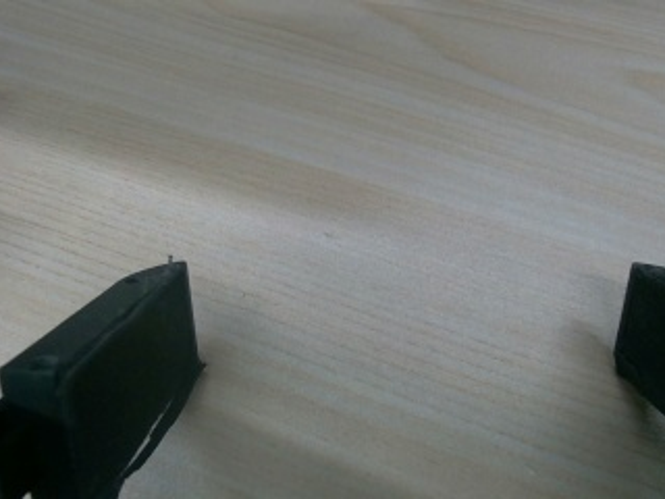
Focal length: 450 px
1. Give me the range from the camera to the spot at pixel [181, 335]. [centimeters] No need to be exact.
8 centimeters
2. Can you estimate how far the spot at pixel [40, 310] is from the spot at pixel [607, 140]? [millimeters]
152 millimeters
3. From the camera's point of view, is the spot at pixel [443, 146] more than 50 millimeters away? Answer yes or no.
yes
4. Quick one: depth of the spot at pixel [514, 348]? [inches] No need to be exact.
4 inches
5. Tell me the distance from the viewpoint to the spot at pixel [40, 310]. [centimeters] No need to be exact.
11 centimeters
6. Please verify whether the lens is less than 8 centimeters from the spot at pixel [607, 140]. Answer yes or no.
no
